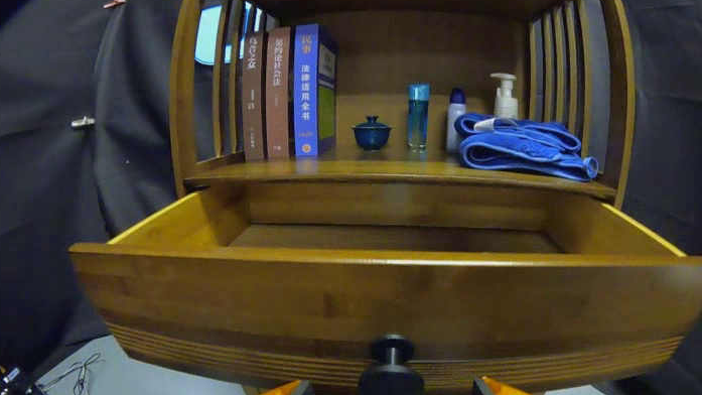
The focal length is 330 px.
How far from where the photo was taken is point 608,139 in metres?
0.313

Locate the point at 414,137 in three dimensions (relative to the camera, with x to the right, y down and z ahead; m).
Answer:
(0.111, -0.128, 0.588)

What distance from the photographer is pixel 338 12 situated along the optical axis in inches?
24.56

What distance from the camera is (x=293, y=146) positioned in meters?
0.558

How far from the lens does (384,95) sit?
2.157 feet

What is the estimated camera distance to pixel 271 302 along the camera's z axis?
168 millimetres

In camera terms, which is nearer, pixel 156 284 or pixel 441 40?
pixel 156 284

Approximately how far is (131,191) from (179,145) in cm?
99.7

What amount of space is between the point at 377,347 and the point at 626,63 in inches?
16.79

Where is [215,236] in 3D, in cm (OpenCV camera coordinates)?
(-17.1, 4.8, 38.7)

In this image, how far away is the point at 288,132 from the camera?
542 mm

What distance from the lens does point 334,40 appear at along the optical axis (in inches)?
23.76

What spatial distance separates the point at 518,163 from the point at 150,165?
119.6cm

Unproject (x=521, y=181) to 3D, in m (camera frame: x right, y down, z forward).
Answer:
(0.184, -0.026, 0.328)

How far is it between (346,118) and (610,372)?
0.657m

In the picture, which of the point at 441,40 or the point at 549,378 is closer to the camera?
the point at 549,378

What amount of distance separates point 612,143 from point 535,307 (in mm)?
307

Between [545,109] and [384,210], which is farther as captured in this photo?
[545,109]

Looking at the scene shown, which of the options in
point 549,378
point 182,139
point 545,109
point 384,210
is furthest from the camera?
point 545,109

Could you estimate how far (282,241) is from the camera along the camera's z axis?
16.56 inches

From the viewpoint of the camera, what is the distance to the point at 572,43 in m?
0.385

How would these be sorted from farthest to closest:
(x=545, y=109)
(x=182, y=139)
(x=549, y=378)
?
(x=545, y=109), (x=182, y=139), (x=549, y=378)

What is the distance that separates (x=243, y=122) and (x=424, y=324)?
0.489 meters
